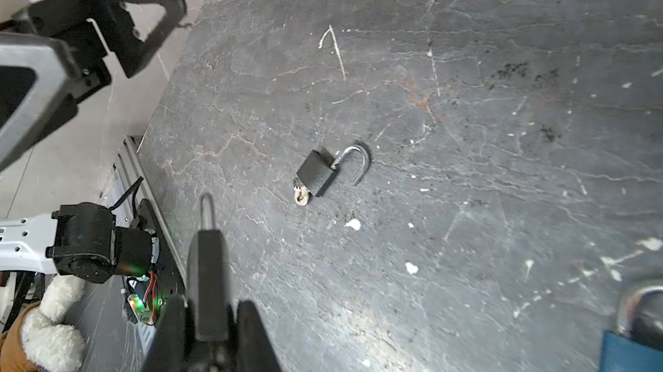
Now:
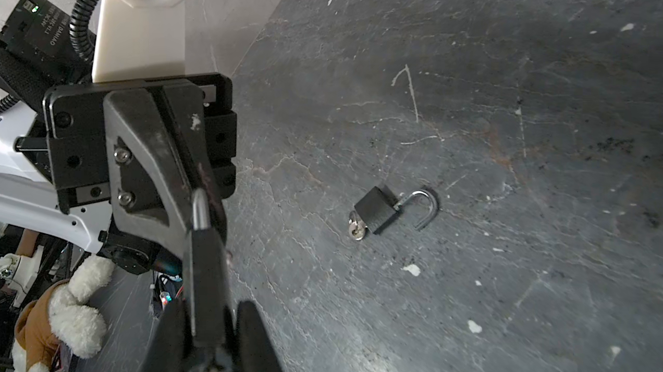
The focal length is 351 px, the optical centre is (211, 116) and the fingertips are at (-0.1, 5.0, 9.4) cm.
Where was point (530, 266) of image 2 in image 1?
[452, 200]
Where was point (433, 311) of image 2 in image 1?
[375, 261]
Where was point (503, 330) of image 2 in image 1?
[436, 266]
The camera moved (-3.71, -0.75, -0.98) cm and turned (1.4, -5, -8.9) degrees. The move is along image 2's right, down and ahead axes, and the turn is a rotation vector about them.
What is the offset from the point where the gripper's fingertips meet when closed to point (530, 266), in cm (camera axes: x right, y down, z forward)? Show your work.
Same point in image 1: (452, 200)
Lens distortion: small
Without the rotation = (452, 200) rotated by (-1.4, 5, 8.9) degrees = (484, 257)
Parallax in x = 484 − 530 = -46 px
Pixels from centre = 484 − 211 = 273 px
Depth = (focal length × move right − pixels from centre × move ahead) / parallax = (351 × (-3.71) − 273 × (-0.98)) / (-46) = (-1302.21 − (-267.54)) / (-46) = -1034.67 / (-46) = 22.5 cm
Right of the camera ≈ 20.6 cm
Down from the camera ≈ 9.0 cm
Offset = (right, down, depth) − fingertips = (20.6, 9.0, 22.5) − (-0.1, 5.0, 9.4) = (20.7, 4.0, 13.1) cm
Would the fingertips close on that exact spot? no
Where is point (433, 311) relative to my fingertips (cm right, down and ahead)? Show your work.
Same point in image 1: (375, 261)
Lens distortion: small
Without the rotation = (375, 261) rotated by (-1.4, 5, 8.9) degrees = (389, 305)
Parallax in x = 389 − 433 = -44 px
Pixels from centre = 389 − 211 = 178 px
Depth = (focal length × move right − pixels from centre × move ahead) / parallax = (351 × (-3.71) − 178 × (-0.98)) / (-44) = (-1302.21 − (-174.44)) / (-44) = -1127.77 / (-44) = 25.6 cm
Right of the camera ≈ 16.3 cm
Down from the camera ≈ 13.4 cm
Offset = (right, down, depth) − fingertips = (16.3, 13.4, 25.6) − (-0.1, 5.0, 9.4) = (16.4, 8.4, 16.2) cm
Would the fingertips close on that exact spot? no
